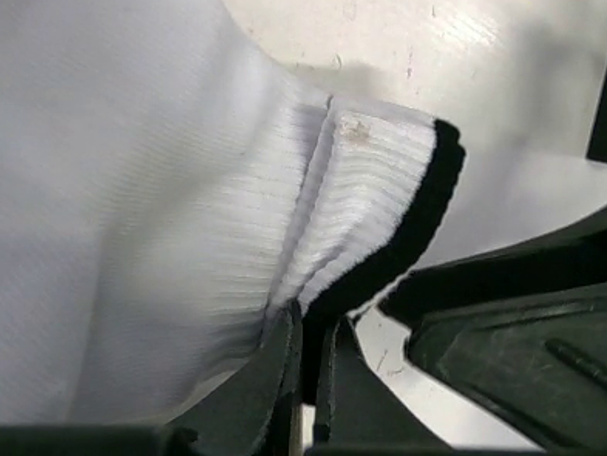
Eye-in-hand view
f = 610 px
The white socks @ column 54, row 142 nearer to the lens than the dark-striped cuff @ column 394, row 206? Answer yes or no.
yes

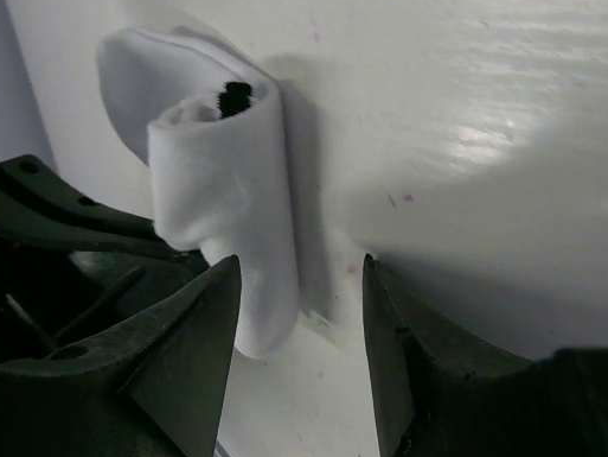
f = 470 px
The spot at pixel column 293, row 80 nearer to the lens than the spot at pixel column 267, row 442? Answer yes or no.
yes

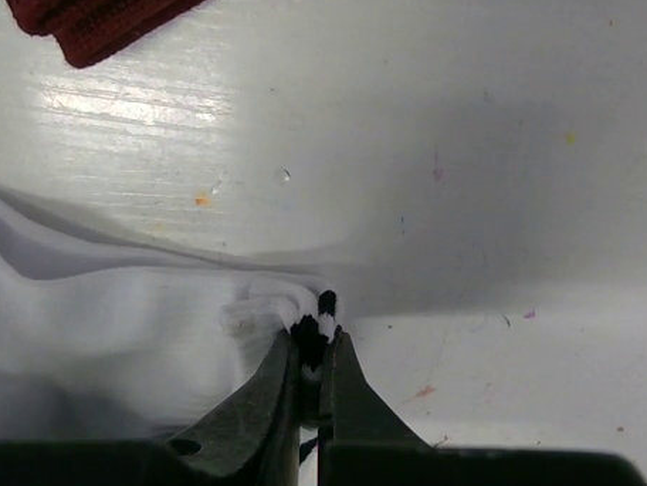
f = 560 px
The spot at pixel column 592, row 324 nearer to the lens than the spot at pixel column 566, row 192? Answer yes or no.
no

